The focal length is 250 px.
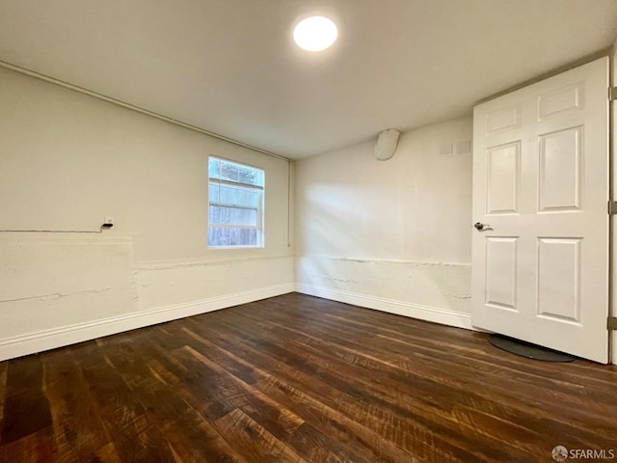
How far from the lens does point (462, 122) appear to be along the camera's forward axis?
2.84 metres

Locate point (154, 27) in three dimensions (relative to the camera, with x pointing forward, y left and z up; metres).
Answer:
(1.64, 1.00, 1.33)

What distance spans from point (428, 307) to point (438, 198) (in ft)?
4.28

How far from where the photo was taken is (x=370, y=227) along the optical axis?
359cm

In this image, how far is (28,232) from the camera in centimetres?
213

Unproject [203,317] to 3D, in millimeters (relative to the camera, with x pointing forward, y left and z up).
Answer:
(3066, 1278, -1054)

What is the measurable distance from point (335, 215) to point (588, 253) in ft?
8.94

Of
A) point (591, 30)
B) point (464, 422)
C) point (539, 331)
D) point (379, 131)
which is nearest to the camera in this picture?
point (464, 422)

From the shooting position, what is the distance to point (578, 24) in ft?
5.27

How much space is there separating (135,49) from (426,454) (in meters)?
3.01

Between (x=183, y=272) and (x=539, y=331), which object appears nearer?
(x=539, y=331)

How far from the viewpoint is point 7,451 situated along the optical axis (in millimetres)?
1127

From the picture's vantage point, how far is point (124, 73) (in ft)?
6.90

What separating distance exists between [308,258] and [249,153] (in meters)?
1.96

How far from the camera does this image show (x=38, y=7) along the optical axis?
1.49 m

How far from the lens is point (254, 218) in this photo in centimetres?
407

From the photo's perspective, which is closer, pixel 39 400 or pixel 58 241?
pixel 39 400

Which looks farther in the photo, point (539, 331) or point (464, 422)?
point (539, 331)

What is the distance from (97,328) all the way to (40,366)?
537 mm

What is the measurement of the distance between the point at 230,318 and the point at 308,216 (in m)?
2.09

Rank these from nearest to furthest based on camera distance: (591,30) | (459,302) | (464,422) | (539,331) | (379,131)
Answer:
1. (464,422)
2. (591,30)
3. (539,331)
4. (459,302)
5. (379,131)

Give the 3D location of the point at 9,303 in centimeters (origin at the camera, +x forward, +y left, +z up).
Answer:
(204, 243, -58)

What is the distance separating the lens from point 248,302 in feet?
12.3
